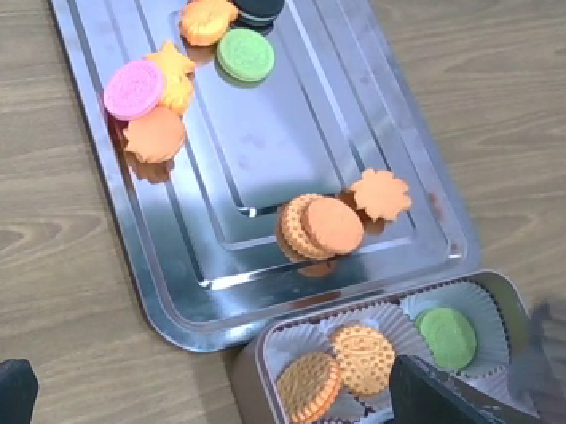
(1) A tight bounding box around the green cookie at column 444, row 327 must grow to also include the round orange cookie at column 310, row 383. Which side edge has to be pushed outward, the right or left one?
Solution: Left.
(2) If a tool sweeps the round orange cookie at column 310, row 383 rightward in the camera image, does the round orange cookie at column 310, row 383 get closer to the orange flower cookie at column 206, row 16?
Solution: No.
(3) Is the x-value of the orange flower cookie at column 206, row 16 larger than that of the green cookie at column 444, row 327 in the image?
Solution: No.
